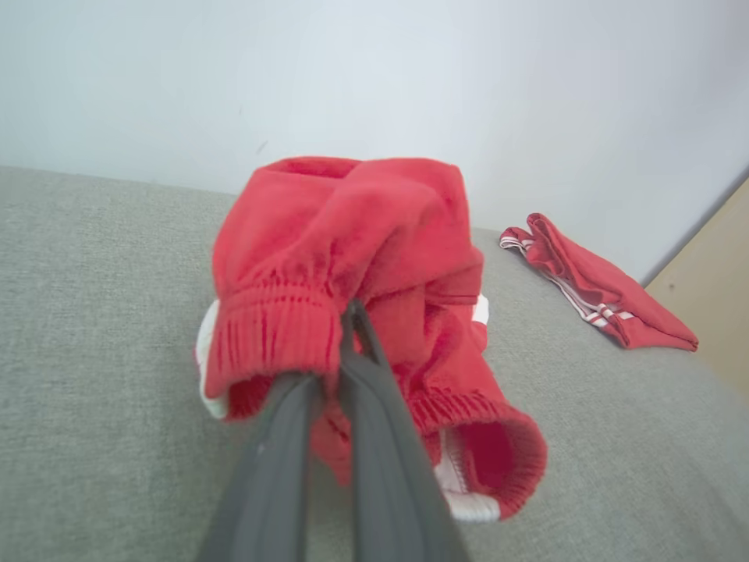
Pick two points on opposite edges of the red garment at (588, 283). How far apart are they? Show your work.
Actual size: about 20.6 cm
Opposite edges: (516, 227), (669, 346)
Size in pixels = sqrt((669 - 516)^2 + (346 - 227)^2) = 194 px
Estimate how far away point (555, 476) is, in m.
0.195
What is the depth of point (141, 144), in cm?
42.4
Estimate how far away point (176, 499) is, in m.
0.127
